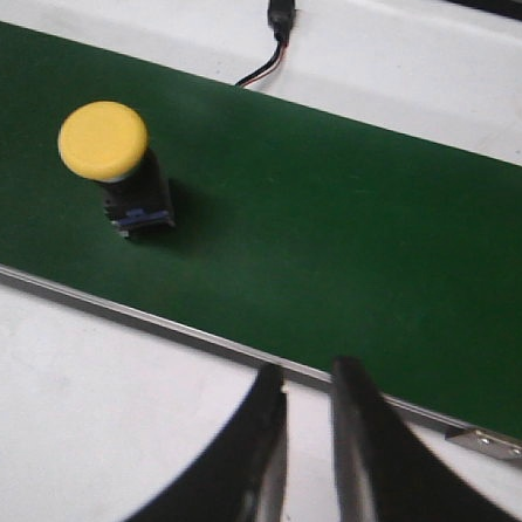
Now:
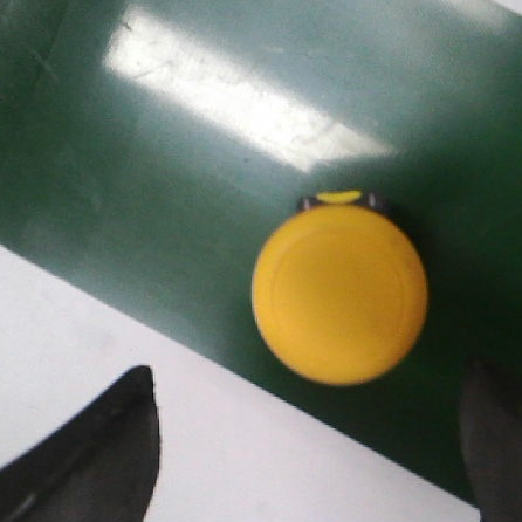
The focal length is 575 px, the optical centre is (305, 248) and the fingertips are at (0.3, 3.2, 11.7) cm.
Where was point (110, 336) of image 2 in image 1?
[67, 379]
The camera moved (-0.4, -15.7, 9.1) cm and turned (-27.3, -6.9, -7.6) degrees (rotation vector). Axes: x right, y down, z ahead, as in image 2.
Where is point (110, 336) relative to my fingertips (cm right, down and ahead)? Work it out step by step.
Same point in image 1: (67, 379)
Lens distortion: small
Without the rotation = (67, 379) rotated by (27.3, 6.9, 7.6) degrees = (145, 73)
Parallax in y = 73 - 336 = -263 px
Pixels from centre = 73 - 248 = -175 px
Depth = (focal length * move down - pixels from centre * move ahead) / parallax = (575 * (-15.7) - (-175) * 9.1) / (-263) = (-9027.5 - (-1592.5)) / (-263) = -7435 / (-263) = 28.3 cm
Right of the camera = (x - centre x) * depth / focal length = (110 - 305) * 28.3 / 575 = -9.6 cm
Down from the camera = (y - centre y) * depth / focal length = (336 - 248) * 28.3 / 575 = 4.3 cm
From the fingertips = (right, down, depth) - fingertips = (-9.6, 4.3, 28.3) - (0.3, 3.2, 11.7) = (-9.9, 1.1, 16.6) cm
Would the fingertips close on that exact spot? no
